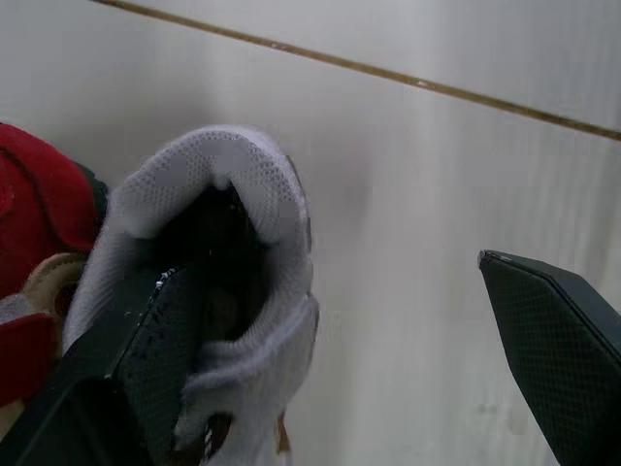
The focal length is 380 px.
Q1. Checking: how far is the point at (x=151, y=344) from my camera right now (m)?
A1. 0.066 metres or so.

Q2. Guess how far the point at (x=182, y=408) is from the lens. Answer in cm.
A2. That's 7.8 centimetres.

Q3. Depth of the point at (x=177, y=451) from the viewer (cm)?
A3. That's 8.0 centimetres.

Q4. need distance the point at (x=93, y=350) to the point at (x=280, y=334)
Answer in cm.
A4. Approximately 3.7 centimetres.

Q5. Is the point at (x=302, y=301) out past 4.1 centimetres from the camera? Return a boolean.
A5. True

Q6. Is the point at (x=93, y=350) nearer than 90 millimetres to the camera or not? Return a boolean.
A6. True

